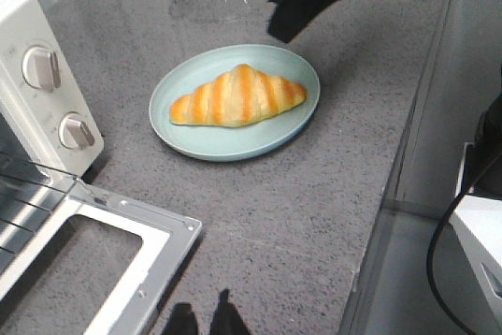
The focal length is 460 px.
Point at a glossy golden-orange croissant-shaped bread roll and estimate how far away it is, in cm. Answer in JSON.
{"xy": [239, 96], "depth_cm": 50.6}
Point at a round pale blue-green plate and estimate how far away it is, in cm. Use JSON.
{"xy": [185, 131], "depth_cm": 54.2}
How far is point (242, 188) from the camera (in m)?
0.48
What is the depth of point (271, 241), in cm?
42.8
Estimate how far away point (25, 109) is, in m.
0.40
